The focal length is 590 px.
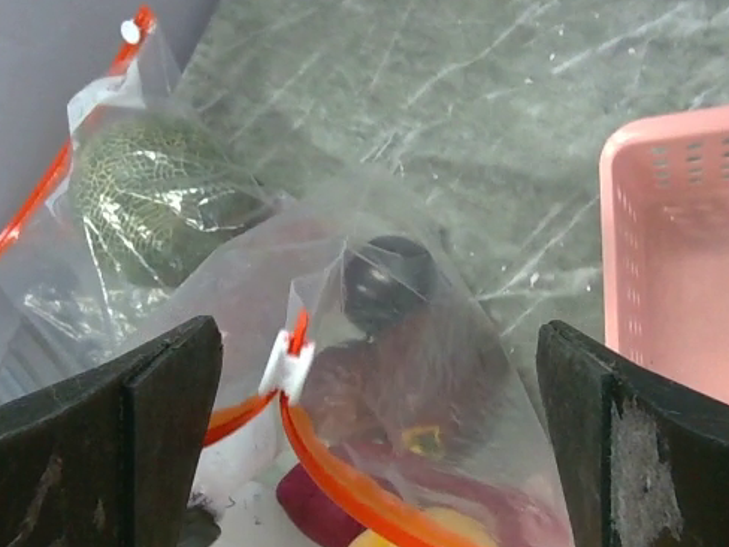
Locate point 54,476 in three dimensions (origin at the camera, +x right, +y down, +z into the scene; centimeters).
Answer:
(-4.1, 2.7, 8.0)

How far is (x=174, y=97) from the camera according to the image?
0.425 meters

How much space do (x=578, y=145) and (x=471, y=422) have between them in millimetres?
176

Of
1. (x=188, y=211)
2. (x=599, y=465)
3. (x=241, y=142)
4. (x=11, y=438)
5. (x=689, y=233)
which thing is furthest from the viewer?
(x=241, y=142)

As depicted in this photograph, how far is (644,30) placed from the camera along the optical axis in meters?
0.331

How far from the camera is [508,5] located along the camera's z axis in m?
0.377

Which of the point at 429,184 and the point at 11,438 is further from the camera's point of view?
the point at 429,184

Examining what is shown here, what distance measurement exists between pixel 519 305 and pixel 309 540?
182 millimetres

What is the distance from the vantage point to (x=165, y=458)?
0.385 ft

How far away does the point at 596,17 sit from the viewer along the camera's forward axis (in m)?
0.346

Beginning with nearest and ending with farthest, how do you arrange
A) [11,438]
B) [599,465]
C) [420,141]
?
[11,438], [599,465], [420,141]

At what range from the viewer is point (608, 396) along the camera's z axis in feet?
0.325

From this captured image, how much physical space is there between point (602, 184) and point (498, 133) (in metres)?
0.131

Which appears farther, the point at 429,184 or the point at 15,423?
the point at 429,184

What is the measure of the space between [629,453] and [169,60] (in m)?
0.428

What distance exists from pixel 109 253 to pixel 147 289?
32 mm

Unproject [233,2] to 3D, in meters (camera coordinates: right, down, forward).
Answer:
(-0.112, -0.234, 0.507)

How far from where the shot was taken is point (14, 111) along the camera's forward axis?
1.567ft

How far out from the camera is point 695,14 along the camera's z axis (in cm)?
31.8

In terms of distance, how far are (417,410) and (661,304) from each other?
146 millimetres

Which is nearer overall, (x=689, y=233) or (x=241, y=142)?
(x=689, y=233)

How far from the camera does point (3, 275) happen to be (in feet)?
1.650

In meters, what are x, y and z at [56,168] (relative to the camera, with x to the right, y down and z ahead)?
(-0.251, -0.086, 0.491)
